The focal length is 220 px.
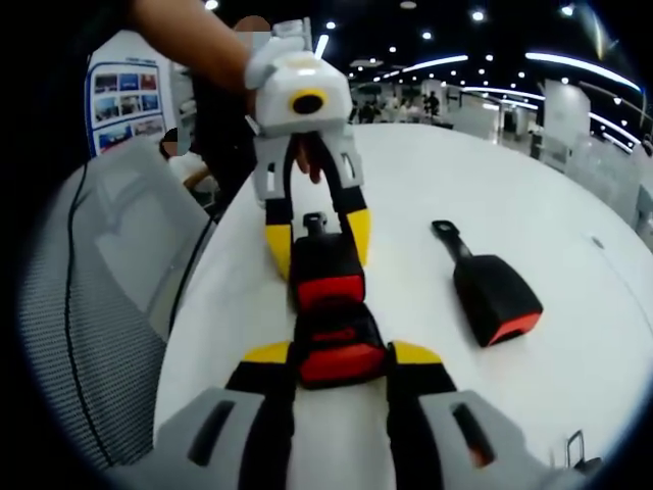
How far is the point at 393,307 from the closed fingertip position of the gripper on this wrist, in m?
0.05

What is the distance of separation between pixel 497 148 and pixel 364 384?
1.09 metres

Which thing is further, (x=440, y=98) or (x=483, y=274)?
(x=440, y=98)

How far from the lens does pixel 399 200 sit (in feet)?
0.95

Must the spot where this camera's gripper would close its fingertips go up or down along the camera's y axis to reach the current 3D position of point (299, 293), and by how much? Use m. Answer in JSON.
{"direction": "up", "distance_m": 0.034}

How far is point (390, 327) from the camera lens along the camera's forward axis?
0.14 m

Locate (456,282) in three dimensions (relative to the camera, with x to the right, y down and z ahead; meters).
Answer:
(0.099, 0.026, 0.152)

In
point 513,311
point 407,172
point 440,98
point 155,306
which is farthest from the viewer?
point 440,98

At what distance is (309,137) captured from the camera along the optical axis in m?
0.18

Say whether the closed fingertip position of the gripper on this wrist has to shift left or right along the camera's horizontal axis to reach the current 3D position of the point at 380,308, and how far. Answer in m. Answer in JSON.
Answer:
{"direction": "right", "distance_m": 0.030}

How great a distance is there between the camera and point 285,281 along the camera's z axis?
0.18 metres

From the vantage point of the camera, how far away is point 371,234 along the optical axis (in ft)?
0.75

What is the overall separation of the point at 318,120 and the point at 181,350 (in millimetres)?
214

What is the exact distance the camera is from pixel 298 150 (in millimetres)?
201

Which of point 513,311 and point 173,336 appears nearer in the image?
point 513,311

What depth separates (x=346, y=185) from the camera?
0.585ft

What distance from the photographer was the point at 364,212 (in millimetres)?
179

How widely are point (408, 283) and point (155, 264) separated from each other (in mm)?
257

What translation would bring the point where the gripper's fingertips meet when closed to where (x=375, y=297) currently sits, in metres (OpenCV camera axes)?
(0.029, -0.025, 0.037)

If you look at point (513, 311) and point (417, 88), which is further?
point (417, 88)

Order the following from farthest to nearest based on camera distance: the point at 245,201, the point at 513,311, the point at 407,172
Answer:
the point at 407,172 → the point at 245,201 → the point at 513,311

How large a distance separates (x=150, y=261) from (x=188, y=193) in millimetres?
137

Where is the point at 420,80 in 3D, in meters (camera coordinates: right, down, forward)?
(2.283, -4.450, 3.986)

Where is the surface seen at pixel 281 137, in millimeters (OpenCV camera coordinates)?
(-46, -98, 166)

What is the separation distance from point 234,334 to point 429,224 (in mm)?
231

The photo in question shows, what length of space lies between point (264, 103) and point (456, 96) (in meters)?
6.07

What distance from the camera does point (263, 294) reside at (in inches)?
6.88
